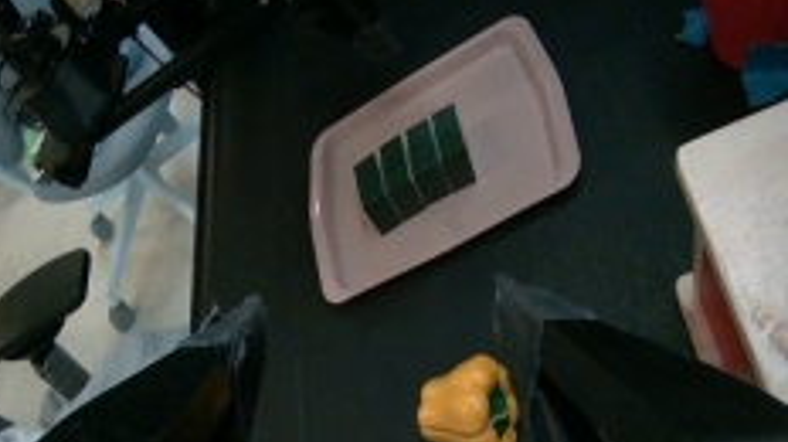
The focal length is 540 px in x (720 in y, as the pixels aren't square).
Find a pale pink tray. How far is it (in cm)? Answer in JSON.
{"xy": [507, 96], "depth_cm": 45.1}
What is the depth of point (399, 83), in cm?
51.0
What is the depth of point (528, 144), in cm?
42.1
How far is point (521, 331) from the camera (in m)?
0.128
